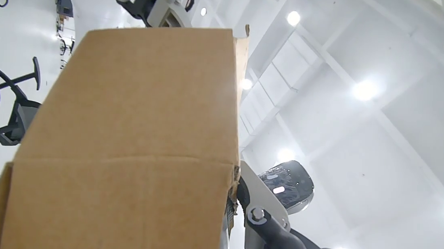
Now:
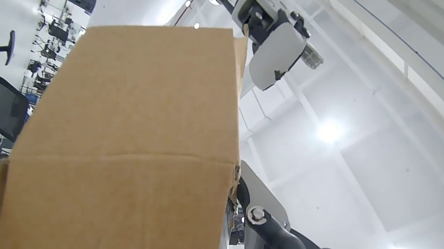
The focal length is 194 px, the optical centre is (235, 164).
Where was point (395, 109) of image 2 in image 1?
[440, 49]
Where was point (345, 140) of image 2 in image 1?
[385, 95]
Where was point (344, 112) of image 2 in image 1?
[380, 64]
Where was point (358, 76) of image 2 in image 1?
[390, 19]
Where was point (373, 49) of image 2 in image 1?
out of view
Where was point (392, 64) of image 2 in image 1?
out of view
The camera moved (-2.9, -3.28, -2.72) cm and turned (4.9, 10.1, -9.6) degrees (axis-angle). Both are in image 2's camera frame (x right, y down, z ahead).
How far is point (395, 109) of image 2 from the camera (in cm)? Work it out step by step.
Match in image 1: (440, 49)
Lens distortion: too large to triangulate
Depth by eye: about 378.3 cm
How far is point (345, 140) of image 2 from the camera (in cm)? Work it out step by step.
Match in image 1: (385, 95)
Lens distortion: too large to triangulate
Depth by eye: about 409.7 cm
